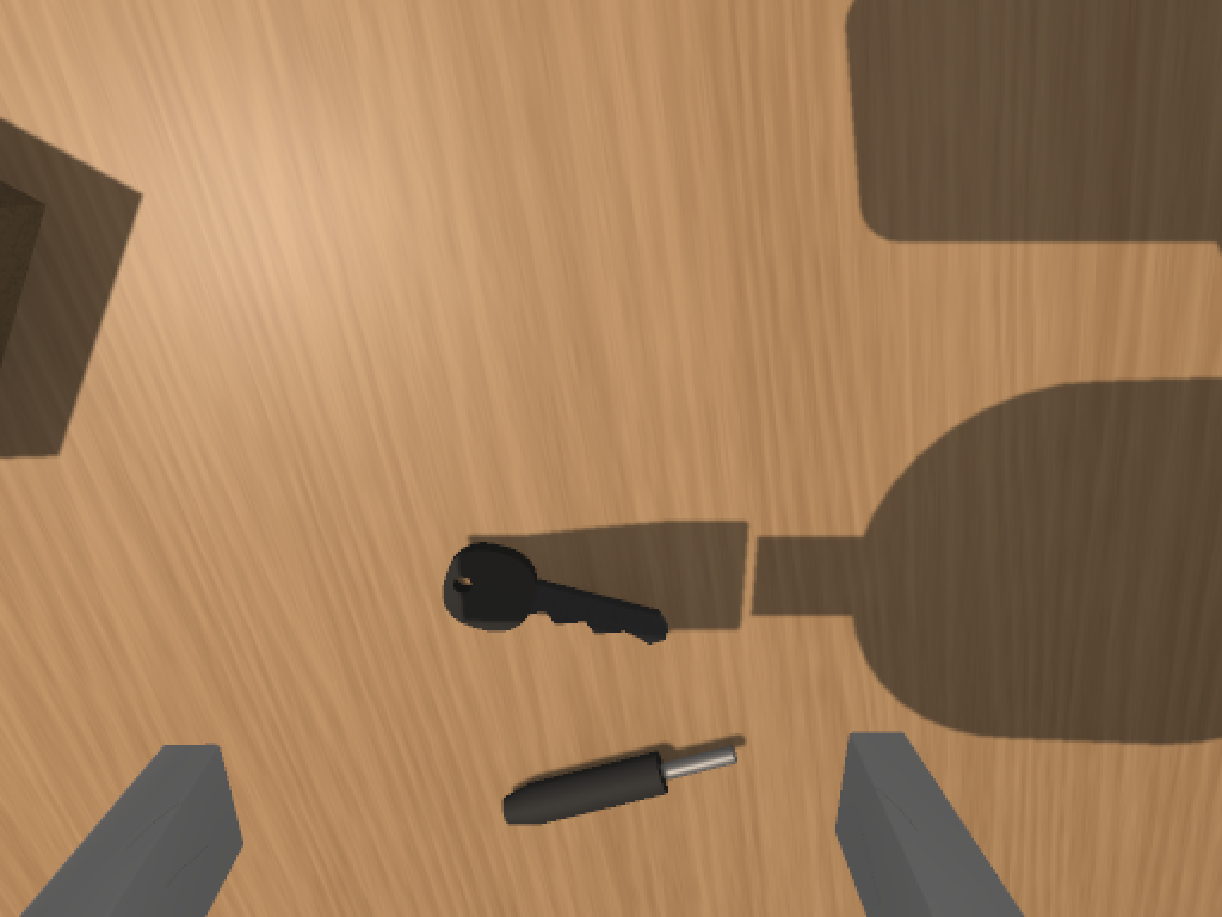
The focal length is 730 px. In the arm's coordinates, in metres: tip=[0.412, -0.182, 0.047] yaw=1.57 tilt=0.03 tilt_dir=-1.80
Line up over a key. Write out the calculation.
Key: pixel (523, 593)
Where the gripper would land: (566, 574)
Error right in the picture ≈ -0.009 m
Error up in the picture ≈ -0.002 m
Picture right, in the arm's axes = (cos(yaw), sin(yaw)) = (cos(1.57), sin(1.57)) = (0.001, 1.000)
Picture up, in the arm's axes = (-sin(yaw), cos(yaw)) = (-1.000, 0.001)
Move = error right * picture right + error up * picture up = -0.009 * (0.001, 1.000) + (-0.002) * (-1.000, 0.001) = (0.002, -0.009) m
Target = tip + move = (0.412, -0.182) + (0.002, -0.009) = (0.414, -0.191) m
Length of the move = sqrt(0.002^2 + (-0.009)^2) = 0.009 m
Lined up before moving (within 0.02 m)? 0.009 < 0.02, so yes
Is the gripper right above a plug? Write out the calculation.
Plug: pixel (605, 786)
Where the gripper would land: (566, 574)
Error right in the picture ≈ 0.008 m
Error up in the picture ≈ -0.051 m
Picture right, in the arm's axes = (cos(yaw), sin(yaw)) = (cos(1.57), sin(1.57)) = (0.001, 1.000)
Picture up, in the arm's axes = (-sin(yaw), cos(yaw)) = (-1.000, 0.001)
Move = error right * picture right + error up * picture up = 0.008 * (0.001, 1.000) + (-0.051) * (-1.000, 0.001) = (0.051, 0.008) m
Target = tip + move = (0.412, -0.182) + (0.051, 0.008) = (0.463, -0.174) m
Length of the move = sqrt(0.051^2 + 0.008^2) = 0.052 m
Lined up (within 0.02 m)? 0.052 >= 0.02, so no
